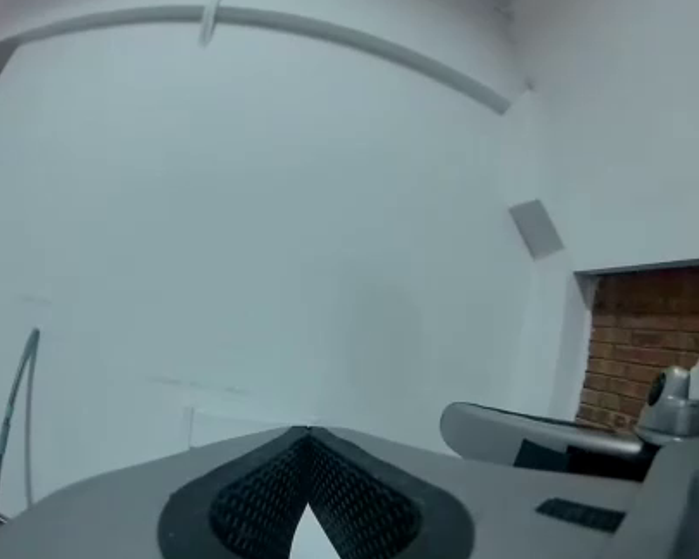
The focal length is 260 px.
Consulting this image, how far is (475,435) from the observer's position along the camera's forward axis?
0.110 m

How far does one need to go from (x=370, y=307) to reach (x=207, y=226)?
50.3 cm

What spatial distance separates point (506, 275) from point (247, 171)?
95.5 cm

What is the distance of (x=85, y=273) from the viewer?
0.495 m

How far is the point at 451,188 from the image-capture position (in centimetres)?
89.2

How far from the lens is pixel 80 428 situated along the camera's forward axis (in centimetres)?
43.2

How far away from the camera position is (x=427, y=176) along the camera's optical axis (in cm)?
86.2

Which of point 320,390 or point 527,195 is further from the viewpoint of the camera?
point 527,195

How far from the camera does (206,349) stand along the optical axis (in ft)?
1.941

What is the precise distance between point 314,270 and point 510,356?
805 millimetres

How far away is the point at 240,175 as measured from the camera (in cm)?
66.4

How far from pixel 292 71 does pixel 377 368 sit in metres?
0.997

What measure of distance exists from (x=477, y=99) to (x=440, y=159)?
0.471 meters

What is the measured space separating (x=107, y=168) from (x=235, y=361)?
686 mm

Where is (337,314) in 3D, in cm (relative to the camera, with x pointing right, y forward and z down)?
(-3.2, 71.6, 9.8)

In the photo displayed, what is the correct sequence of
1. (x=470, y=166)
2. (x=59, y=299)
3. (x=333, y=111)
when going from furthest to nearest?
1. (x=470, y=166)
2. (x=333, y=111)
3. (x=59, y=299)

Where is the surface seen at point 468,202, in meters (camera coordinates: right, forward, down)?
(0.429, 0.912, -0.275)

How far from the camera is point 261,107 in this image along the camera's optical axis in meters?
0.702

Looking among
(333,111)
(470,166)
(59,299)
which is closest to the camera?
(59,299)

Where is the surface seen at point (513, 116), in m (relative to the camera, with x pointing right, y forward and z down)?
(0.812, 1.097, -0.786)

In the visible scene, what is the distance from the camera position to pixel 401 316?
77.9cm

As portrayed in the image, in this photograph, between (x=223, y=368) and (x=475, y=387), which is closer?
(x=223, y=368)

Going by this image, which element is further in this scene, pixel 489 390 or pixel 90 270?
pixel 489 390
